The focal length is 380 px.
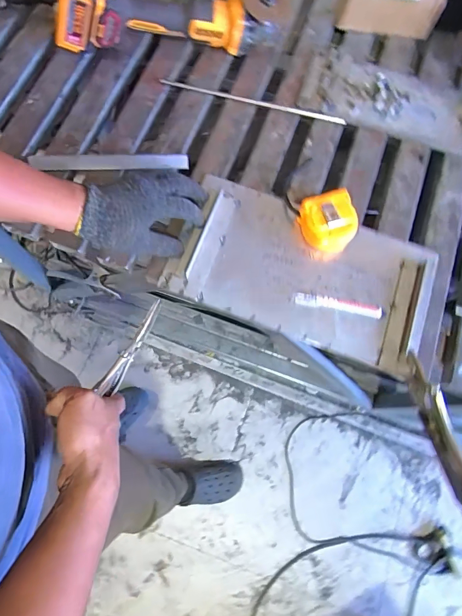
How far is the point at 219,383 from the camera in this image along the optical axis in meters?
1.339

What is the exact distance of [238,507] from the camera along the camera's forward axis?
1229 mm

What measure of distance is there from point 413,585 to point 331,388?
26.45 inches

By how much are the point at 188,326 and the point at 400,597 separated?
3.506 ft

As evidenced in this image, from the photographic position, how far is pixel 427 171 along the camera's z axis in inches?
23.67

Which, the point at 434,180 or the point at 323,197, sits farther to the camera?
the point at 434,180

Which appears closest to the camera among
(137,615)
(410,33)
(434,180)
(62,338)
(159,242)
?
(159,242)

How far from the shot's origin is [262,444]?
50.73 inches

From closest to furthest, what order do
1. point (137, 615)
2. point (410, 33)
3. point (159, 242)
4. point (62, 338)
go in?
point (159, 242) → point (410, 33) → point (137, 615) → point (62, 338)

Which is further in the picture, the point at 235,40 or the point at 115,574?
the point at 115,574

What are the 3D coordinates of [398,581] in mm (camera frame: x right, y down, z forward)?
(525, 856, 1174)

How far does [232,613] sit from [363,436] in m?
0.683

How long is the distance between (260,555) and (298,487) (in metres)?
0.236

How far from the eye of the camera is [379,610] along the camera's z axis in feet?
3.823

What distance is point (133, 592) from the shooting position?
3.758 ft

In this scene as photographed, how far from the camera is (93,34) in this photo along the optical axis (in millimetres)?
602

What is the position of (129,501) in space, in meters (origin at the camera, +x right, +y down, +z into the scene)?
(-0.199, 0.379, 0.735)

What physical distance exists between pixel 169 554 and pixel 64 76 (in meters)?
1.293

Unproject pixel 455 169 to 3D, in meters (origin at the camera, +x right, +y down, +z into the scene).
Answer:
(0.361, -0.222, 0.603)

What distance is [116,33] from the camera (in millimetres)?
603

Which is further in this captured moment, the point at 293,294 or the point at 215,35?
the point at 215,35

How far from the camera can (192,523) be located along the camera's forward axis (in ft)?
3.966

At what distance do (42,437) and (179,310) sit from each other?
0.772 m
